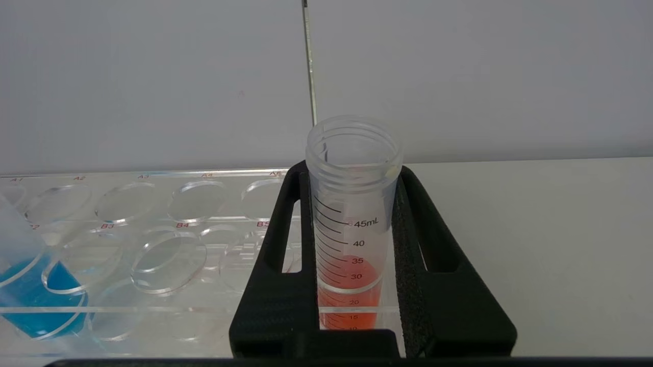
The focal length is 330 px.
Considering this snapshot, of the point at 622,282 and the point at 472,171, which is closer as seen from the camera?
the point at 622,282

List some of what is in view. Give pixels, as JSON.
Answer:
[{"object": "clear graduated test tube", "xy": [353, 219]}]

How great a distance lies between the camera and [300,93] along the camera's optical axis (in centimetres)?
27.0

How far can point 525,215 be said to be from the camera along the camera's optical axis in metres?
0.262

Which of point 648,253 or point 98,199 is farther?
point 98,199

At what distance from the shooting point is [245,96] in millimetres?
273

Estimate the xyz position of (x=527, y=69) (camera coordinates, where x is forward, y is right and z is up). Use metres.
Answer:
(0.255, 0.160, 0.088)

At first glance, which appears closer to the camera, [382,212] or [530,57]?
[382,212]

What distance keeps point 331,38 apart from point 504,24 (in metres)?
0.126

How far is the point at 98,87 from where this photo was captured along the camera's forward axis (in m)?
0.271

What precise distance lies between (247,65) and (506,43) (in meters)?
0.198

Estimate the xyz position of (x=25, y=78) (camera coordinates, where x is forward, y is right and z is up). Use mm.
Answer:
(268, -245, 85)

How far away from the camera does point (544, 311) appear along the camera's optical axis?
199mm

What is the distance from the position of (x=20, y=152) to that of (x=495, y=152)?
1.484ft

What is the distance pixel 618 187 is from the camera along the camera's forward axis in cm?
27.8

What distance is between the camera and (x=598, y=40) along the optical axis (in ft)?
0.792

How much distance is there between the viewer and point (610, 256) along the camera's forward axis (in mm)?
228

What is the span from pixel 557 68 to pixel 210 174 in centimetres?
30.8
